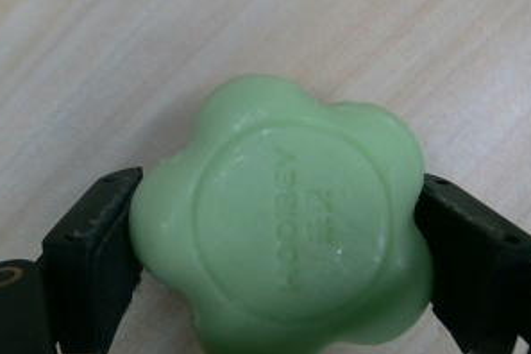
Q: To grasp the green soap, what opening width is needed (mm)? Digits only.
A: 60
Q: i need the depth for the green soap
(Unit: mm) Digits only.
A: 72
